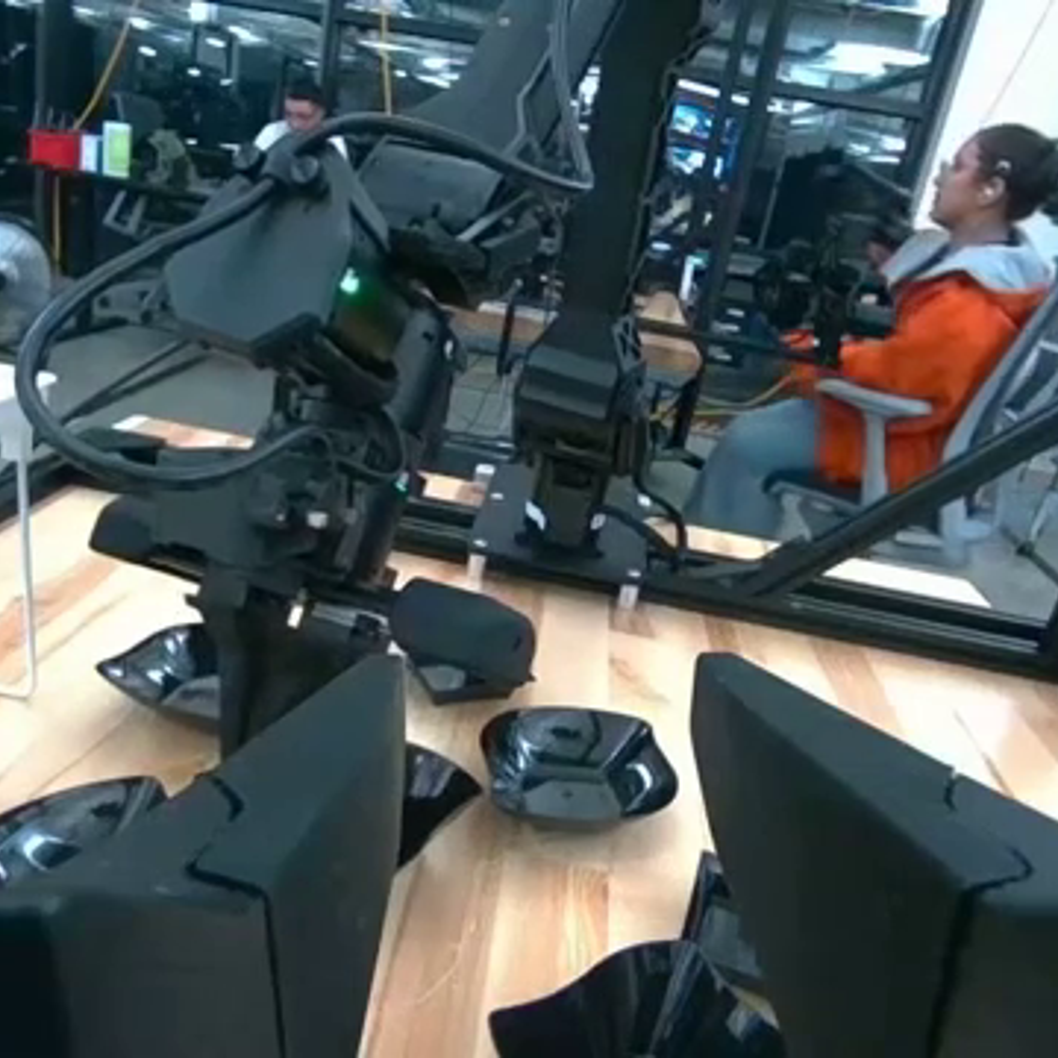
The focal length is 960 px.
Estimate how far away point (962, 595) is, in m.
0.743
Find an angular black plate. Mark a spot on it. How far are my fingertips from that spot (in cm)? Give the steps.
Where the fingertips would meet: pixel (555, 704), depth: about 11.0 cm
Angular black plate: pixel (583, 774), depth: about 41.9 cm
Forward = object depth - fingertip depth = 41.9 - 11.0 = 30.9 cm
Right of the fingertips: about 4.1 cm
Down from the fingertips: about 8.5 cm
Total distance = sqrt(forward^2 + right^2 + down^2) = sqrt(30.9^2 + 4.1^2 + 8.5^2) = 32.3 cm
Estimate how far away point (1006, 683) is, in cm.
63.4
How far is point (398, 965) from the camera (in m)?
0.336
